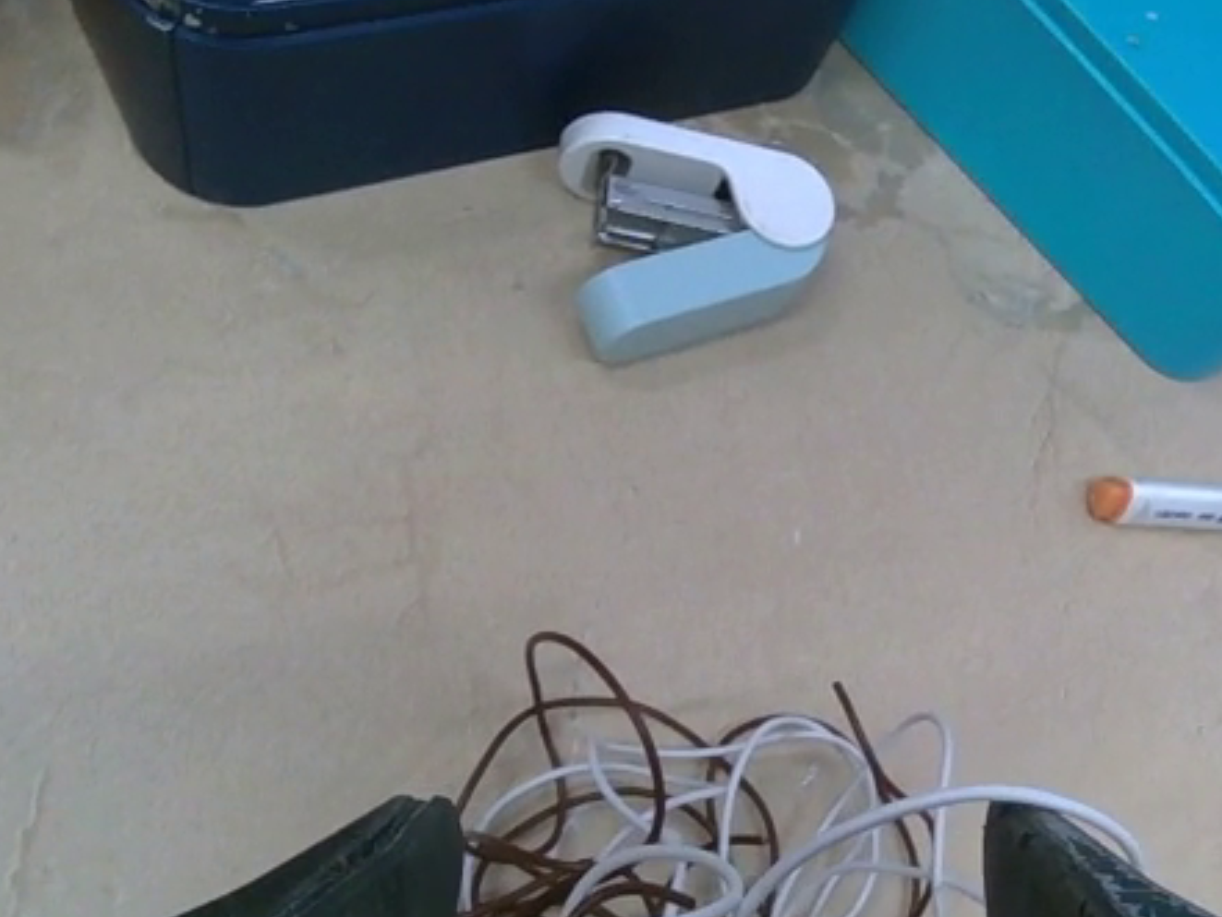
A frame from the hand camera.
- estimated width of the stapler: 5.8 centimeters
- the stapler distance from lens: 29.0 centimeters
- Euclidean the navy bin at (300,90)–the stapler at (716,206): 9.6 centimeters
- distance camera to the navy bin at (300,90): 23.9 centimeters
